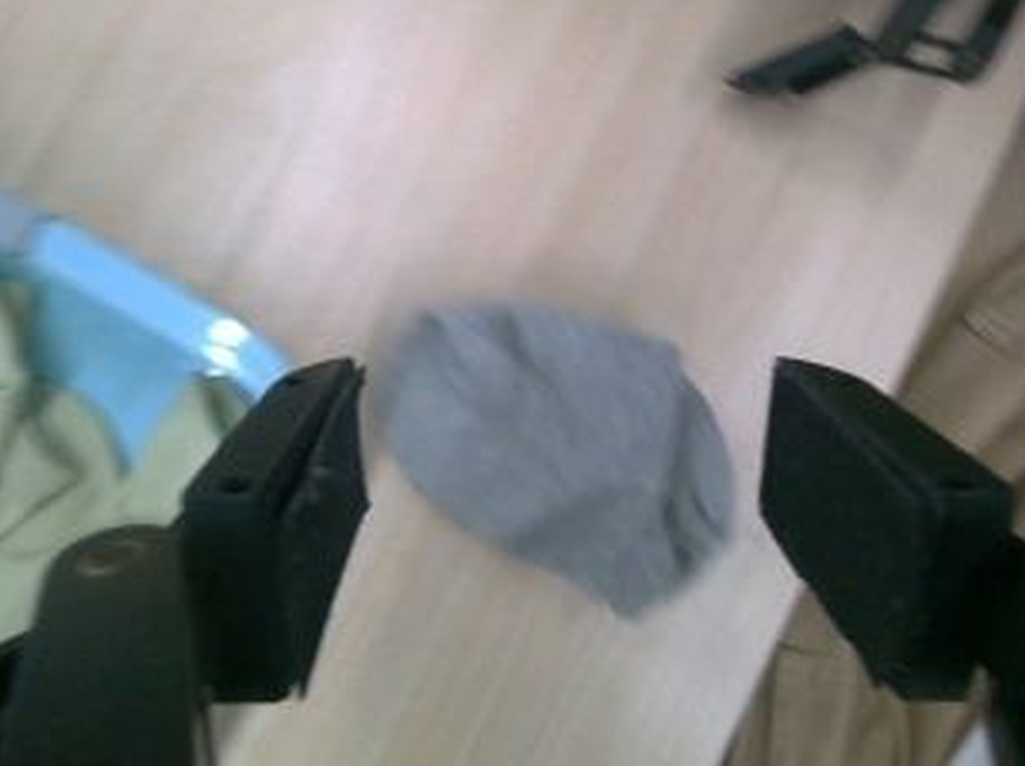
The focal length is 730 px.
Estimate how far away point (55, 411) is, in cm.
21.8
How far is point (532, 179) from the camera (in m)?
0.245
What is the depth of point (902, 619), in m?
0.072
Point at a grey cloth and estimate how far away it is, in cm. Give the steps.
Pixel: (546, 448)
Edge pixels: (394, 343), (731, 525)
Apparent size = √((731 - 394)² + (525 - 343)²) = 383 px
Real size ≈ 13.1 cm
Depth = focal length · real size / apparent size = 730 · 13.1 / 383 = 25.0 cm
